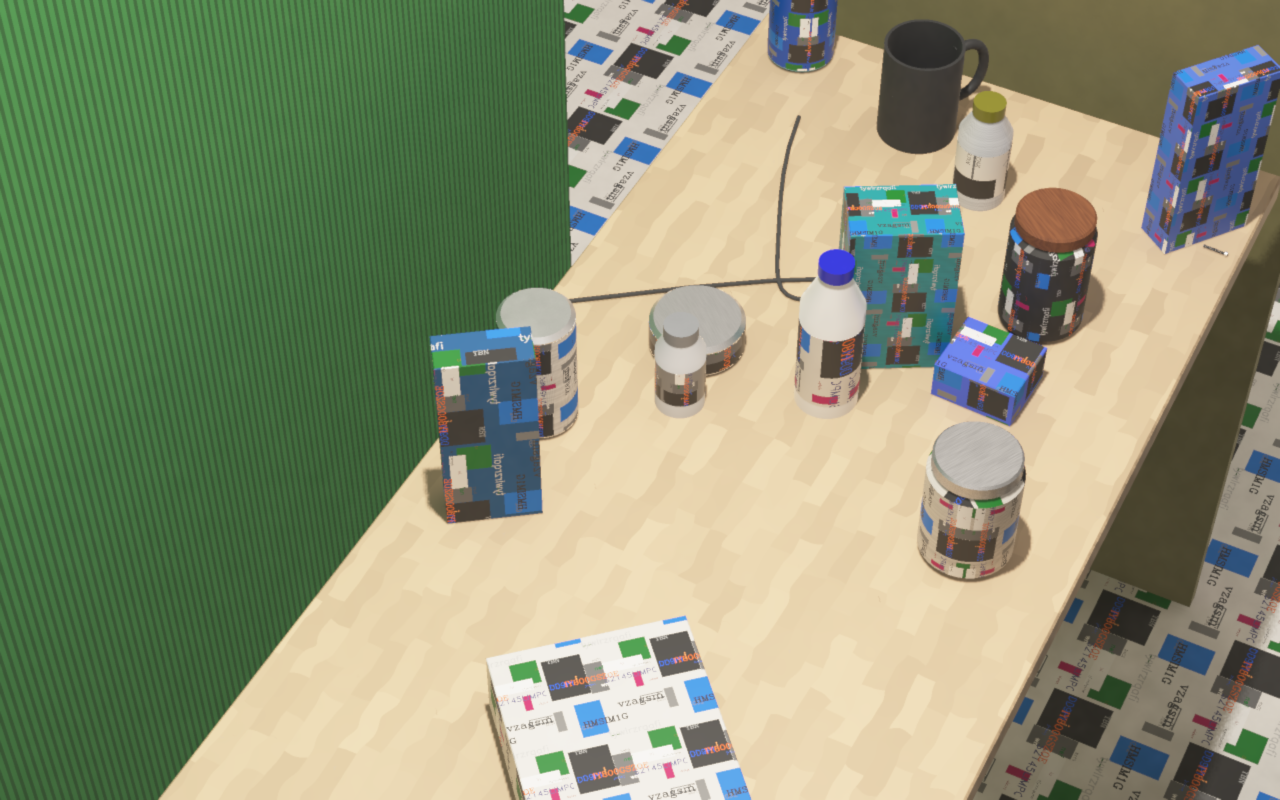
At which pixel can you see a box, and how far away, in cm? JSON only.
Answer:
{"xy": [488, 423], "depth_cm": 191.8}

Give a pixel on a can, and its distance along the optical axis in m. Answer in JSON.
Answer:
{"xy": [711, 318], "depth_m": 2.113}

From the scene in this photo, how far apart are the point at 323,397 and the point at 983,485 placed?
0.785 m

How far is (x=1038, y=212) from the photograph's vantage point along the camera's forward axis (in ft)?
6.804

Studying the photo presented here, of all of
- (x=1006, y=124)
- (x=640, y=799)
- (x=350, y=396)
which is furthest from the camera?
(x=350, y=396)

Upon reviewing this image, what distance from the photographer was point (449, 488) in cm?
196.8

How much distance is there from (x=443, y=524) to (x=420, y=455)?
682 millimetres

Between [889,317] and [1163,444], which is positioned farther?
[1163,444]

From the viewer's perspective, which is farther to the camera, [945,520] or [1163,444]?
[1163,444]

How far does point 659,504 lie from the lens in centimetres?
201.5

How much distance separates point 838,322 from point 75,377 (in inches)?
24.60

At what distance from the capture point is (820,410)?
2073 millimetres

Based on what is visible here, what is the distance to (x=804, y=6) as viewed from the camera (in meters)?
2.330

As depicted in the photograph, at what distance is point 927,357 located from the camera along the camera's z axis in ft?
6.927

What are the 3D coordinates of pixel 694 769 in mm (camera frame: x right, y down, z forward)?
(40, 269, 1764)

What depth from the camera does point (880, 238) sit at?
2004 millimetres

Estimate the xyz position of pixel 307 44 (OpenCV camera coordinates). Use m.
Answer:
(-0.292, -0.312, 2.131)

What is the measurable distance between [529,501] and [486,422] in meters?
0.106

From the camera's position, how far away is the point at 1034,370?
2.074 metres
